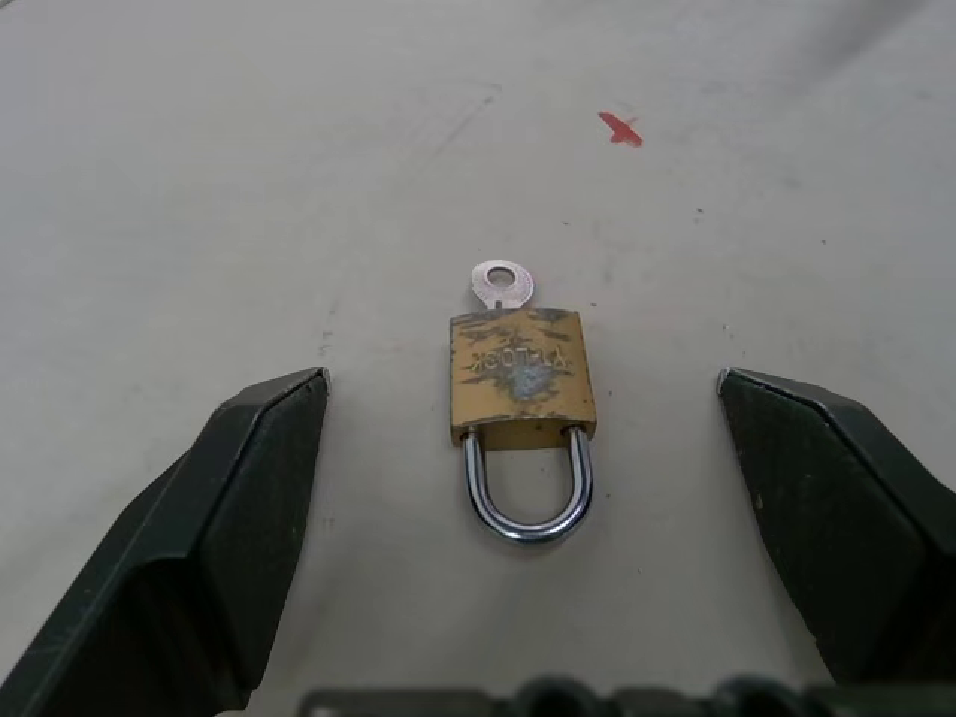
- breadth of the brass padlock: 2 cm
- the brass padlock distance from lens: 10 cm
